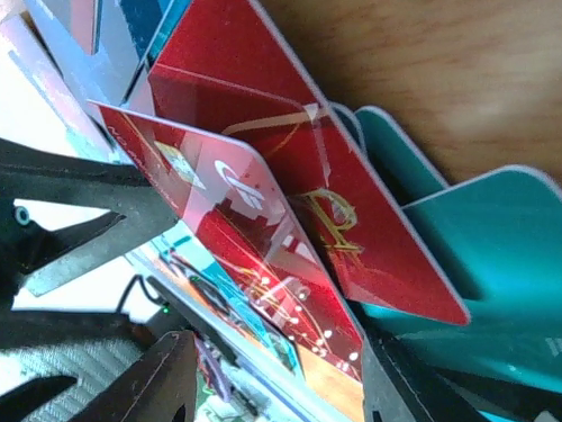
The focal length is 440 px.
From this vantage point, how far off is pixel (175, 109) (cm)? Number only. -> 7.9
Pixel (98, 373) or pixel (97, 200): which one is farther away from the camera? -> pixel (97, 200)
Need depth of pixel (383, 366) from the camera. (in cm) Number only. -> 8.0
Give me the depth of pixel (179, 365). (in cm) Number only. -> 8.6
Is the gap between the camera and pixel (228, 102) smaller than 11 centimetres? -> Yep.
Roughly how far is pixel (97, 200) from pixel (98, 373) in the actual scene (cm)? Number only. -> 5.1
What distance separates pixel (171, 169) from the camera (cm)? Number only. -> 9.1
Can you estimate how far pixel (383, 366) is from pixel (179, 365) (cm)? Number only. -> 3.9
